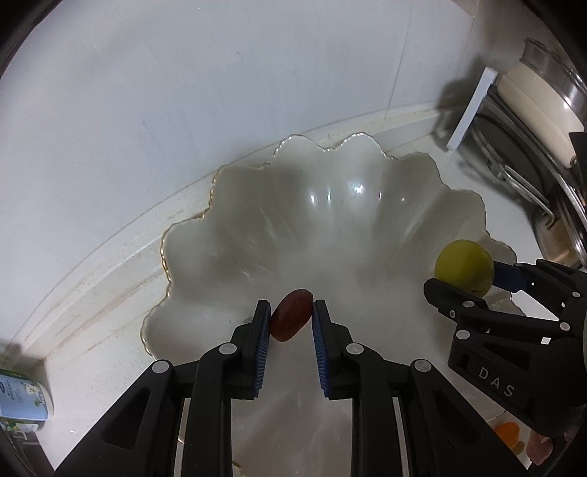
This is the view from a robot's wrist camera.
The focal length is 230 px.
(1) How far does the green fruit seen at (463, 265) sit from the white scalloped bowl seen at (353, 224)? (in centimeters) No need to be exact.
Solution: Roughly 11 cm in a straight line.
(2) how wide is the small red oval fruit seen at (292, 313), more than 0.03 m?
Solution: no
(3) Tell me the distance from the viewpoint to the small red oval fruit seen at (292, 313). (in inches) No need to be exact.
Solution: Depth: 4 in.
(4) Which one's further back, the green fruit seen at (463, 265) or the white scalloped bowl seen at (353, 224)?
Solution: The farther one is the white scalloped bowl.
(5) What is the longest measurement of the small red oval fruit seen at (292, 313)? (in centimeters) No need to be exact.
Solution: 3 cm end to end.
